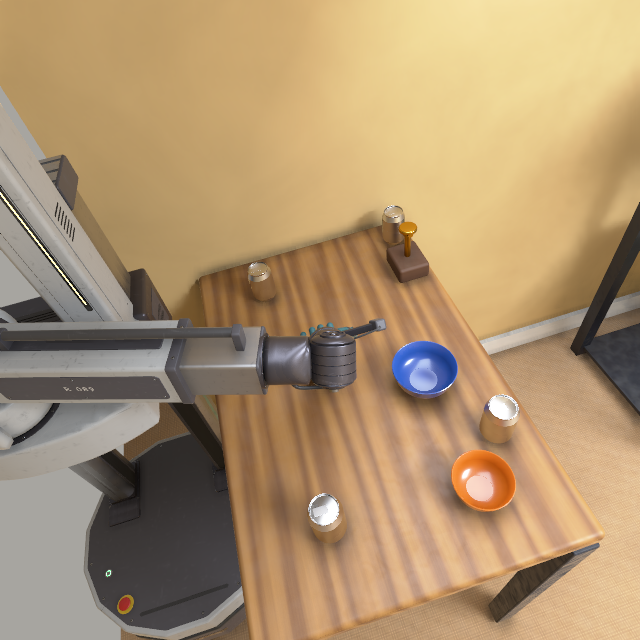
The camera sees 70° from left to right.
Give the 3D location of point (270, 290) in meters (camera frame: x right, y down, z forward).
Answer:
(-0.124, -0.074, 1.147)

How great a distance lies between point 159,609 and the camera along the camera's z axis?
4.226 ft

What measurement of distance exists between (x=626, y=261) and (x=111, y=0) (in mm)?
1599

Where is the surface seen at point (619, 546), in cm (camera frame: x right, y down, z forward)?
(95.5, 72.3, 145.8)

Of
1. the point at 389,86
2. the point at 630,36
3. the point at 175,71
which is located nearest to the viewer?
the point at 175,71

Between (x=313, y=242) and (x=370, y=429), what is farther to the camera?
(x=313, y=242)

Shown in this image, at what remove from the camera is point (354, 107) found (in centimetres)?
104.8

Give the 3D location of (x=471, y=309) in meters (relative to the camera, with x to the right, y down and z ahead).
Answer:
(0.577, -0.040, 1.741)

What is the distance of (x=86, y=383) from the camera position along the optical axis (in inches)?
25.77

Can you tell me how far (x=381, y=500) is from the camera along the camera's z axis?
81.8 cm

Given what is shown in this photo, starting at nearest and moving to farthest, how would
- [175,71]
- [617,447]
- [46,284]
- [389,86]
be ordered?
[46,284]
[175,71]
[389,86]
[617,447]

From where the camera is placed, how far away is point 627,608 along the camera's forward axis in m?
1.354

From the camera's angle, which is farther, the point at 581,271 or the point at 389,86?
the point at 581,271

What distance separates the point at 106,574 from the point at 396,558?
1.045 metres

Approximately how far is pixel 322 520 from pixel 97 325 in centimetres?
45.8

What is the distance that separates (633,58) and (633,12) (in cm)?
12.0

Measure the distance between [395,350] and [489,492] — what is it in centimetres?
34.9

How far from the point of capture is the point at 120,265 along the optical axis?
0.938m

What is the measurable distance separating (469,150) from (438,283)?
0.383 metres

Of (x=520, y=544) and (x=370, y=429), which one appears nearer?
(x=520, y=544)

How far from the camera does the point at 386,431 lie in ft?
2.960

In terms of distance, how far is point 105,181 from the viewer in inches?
40.06

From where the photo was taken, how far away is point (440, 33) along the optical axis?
0.981 m
